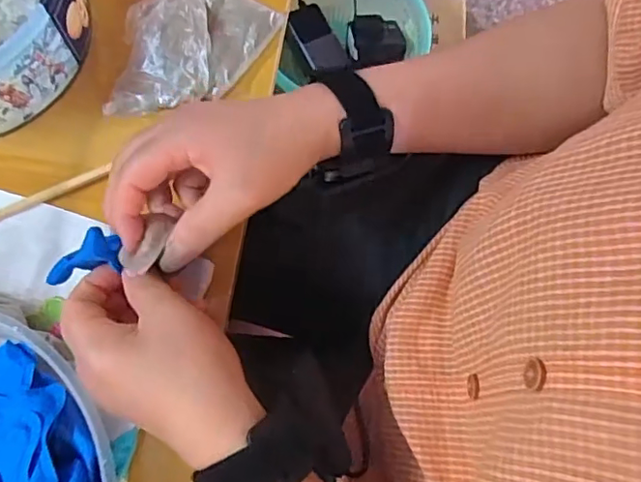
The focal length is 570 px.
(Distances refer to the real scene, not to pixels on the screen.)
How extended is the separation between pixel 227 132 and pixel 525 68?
184mm

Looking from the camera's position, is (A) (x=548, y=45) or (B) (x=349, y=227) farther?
(B) (x=349, y=227)

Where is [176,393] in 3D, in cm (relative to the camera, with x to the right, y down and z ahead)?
(-7.2, 7.6, 28.3)

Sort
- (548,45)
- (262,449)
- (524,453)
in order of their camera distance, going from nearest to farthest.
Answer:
(524,453) → (262,449) → (548,45)

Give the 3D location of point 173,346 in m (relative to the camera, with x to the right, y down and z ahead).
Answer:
(-0.075, 0.054, 0.286)

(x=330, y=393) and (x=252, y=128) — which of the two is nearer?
(x=252, y=128)

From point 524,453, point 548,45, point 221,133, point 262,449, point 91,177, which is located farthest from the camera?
point 91,177

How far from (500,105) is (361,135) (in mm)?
93

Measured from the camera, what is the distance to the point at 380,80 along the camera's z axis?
350 mm

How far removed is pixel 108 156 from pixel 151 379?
194mm

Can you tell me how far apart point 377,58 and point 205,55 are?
1.277ft

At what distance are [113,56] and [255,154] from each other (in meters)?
0.20

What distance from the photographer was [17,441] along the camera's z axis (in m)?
0.30

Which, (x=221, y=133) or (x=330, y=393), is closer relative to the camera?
(x=221, y=133)

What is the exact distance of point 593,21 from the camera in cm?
34.9

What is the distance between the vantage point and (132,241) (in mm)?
325

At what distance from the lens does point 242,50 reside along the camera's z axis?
0.43 m

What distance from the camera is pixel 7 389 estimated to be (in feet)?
1.06

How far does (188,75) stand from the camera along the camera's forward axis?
0.41 meters

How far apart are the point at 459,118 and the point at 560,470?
21.8 centimetres

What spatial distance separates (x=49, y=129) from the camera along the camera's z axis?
0.41 metres

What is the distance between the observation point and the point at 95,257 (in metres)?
0.33

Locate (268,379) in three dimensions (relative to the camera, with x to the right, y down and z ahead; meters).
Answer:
(-0.030, 0.078, 0.322)
